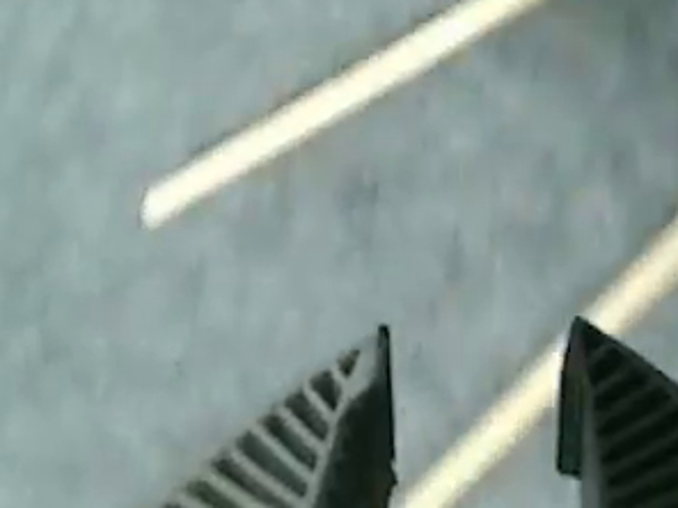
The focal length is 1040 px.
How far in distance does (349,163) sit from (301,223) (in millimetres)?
17

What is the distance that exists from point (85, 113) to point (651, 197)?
0.439ft

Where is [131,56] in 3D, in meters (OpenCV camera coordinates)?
(-0.048, -0.046, 0.247)

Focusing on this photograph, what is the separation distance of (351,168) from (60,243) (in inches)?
3.08

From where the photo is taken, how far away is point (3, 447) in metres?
0.27

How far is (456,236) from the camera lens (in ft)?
0.71

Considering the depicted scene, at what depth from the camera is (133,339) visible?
0.827 feet

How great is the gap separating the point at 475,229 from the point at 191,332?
0.238 ft

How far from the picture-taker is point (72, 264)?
257 mm

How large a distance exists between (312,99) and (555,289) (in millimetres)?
66

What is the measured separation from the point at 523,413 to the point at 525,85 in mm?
67

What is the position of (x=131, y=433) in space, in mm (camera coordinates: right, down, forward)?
(-48, 42, 256)

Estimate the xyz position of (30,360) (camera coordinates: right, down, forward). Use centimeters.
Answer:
(-7.4, 2.6, 26.4)

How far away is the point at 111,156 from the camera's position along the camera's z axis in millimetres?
251

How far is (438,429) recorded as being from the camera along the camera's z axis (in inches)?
8.84

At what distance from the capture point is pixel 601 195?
20.5cm

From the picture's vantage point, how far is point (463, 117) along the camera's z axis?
21.3cm

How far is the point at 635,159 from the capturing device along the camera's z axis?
0.660 feet
